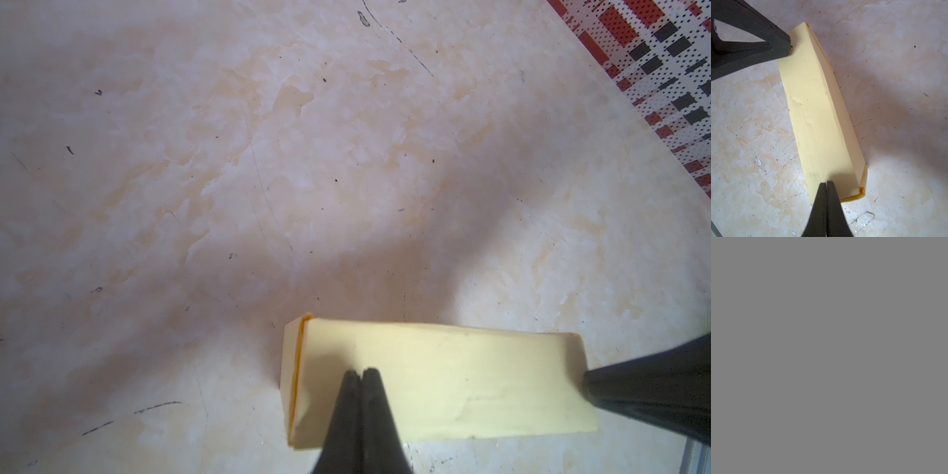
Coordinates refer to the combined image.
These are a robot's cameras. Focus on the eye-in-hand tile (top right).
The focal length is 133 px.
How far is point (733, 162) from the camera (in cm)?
27.4
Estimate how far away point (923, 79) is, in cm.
17.7
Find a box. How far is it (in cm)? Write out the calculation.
Location: (817, 114)
Opposite edges: (799, 24), (843, 202)
Size in the image = sqrt((843 - 799)^2 + (202 - 24)^2) = 183 px
Actual size ≈ 14.9 cm
Distance from the camera = focal length * actual size / size in the image = 133 * 14.9 / 183 = 10.8 cm
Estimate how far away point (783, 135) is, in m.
0.241
